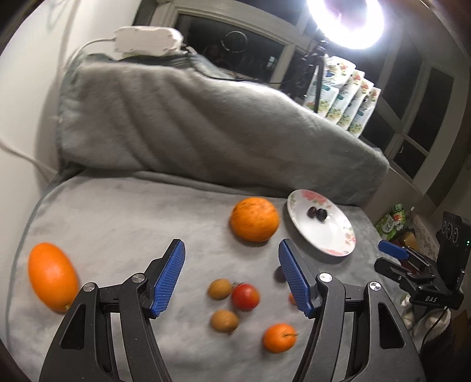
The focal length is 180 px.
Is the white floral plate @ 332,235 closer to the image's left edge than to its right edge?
no
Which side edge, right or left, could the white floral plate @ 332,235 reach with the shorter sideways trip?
right
